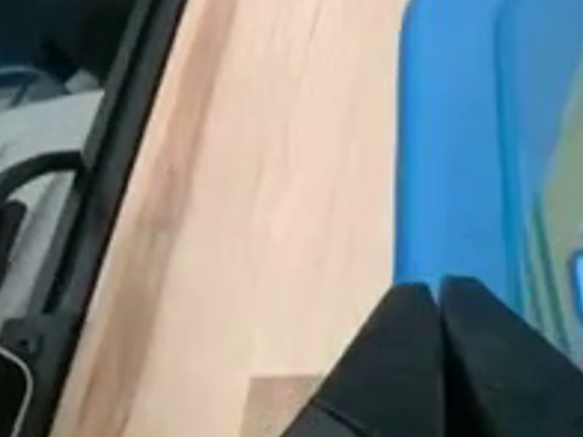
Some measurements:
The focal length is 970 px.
What's the distance to pixel [361, 382] from the camera position?
a. 7.9 cm b. 11.2 cm
=> a. 7.9 cm
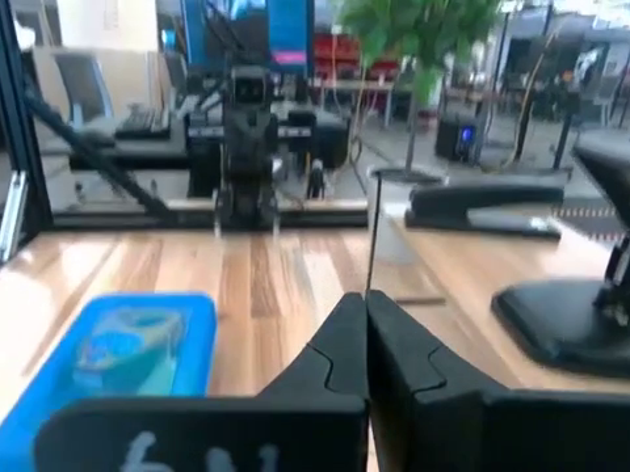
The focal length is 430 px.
What's the distance to pixel [133, 127] from the camera position?
a. 242.3 cm b. 141.7 cm
=> b. 141.7 cm
